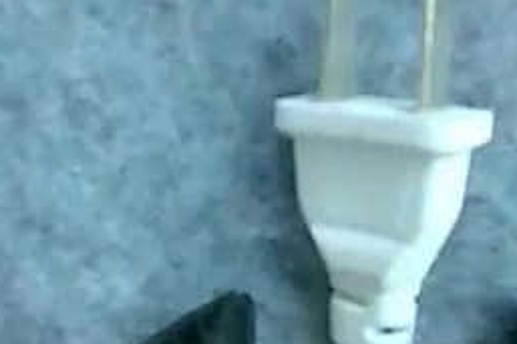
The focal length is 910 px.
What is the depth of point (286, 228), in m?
0.12
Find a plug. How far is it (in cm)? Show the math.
Position in the image: (383, 163)
Opposite edges: (303, 211), (468, 174)
Apparent span = sqrt((468 - 303)^2 + (211 - 174)^2) = 169 px
Physical span: about 2.2 cm
Depth = focal length * physical span / apparent span = 910 * 2.2 / 169 = 11.8 cm
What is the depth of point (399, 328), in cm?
12.0
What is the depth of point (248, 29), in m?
0.12
